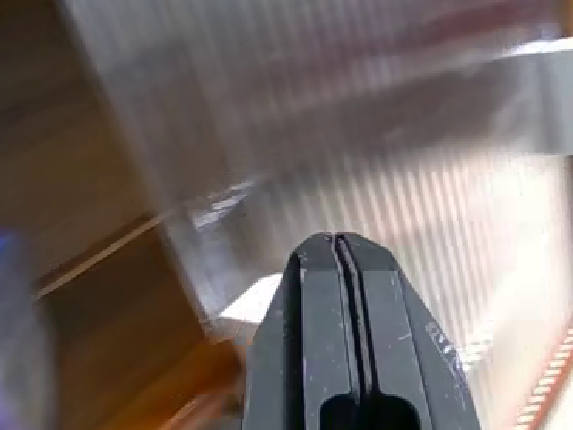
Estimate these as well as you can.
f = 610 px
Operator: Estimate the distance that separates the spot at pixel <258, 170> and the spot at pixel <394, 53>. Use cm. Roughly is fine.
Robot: ~7 cm.
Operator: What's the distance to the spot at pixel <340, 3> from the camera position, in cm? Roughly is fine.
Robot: ~19 cm.
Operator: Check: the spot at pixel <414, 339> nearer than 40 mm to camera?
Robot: No.
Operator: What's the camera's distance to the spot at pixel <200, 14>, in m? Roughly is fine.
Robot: ~0.15 m.
